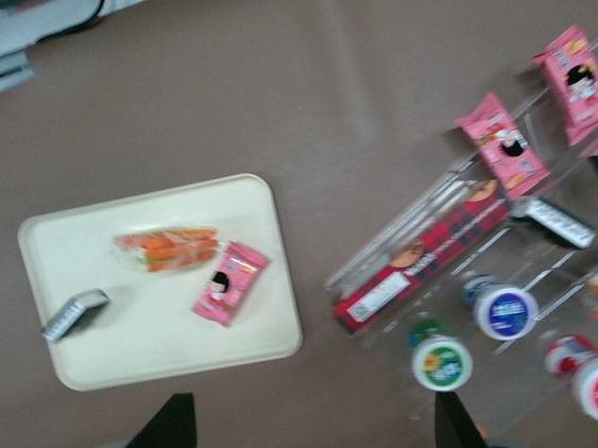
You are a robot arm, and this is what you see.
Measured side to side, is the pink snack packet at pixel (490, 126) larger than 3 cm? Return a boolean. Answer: True
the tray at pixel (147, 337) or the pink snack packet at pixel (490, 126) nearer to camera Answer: The pink snack packet is nearer the lens.
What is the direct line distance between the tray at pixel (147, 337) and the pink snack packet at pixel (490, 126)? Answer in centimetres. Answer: Roughly 55.4 cm.
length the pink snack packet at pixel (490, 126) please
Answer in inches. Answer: It's 4.6 in long.
